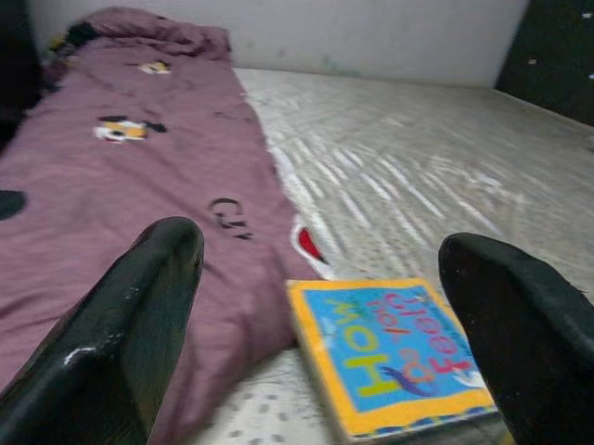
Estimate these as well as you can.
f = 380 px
What is the Euclidean distance between the book at (389, 357) and the point at (132, 80)? Use inches.
35.5 inches
Give me the depth of the point at (484, 316). Use inches.
3.2 inches
Depth to the book at (389, 357), please. Use inches.
13.4 inches
I'm wondering how far the point at (182, 180) is from the point at (536, 181). Use inches.
29.4 inches
How far off is the point at (182, 180) from whoever took this picture? Use inches.
21.6 inches
